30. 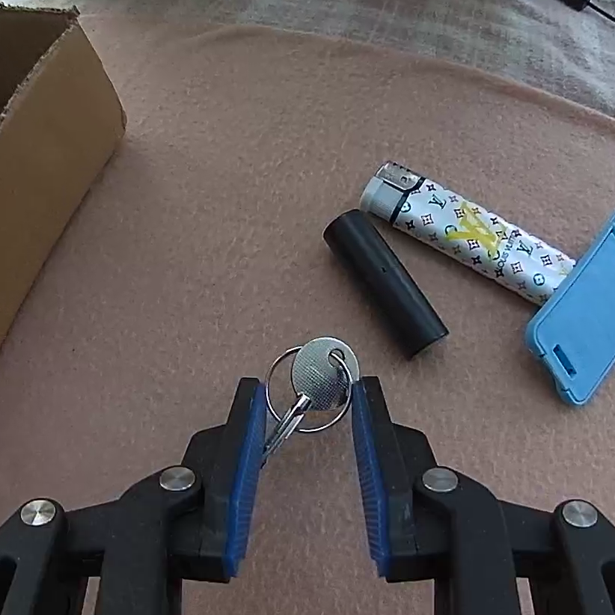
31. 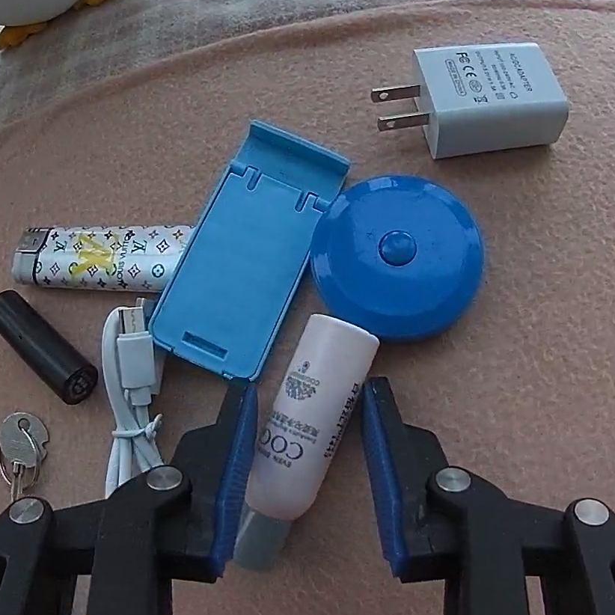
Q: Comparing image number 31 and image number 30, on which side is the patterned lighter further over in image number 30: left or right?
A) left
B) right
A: B
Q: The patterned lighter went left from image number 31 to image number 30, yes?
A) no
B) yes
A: A
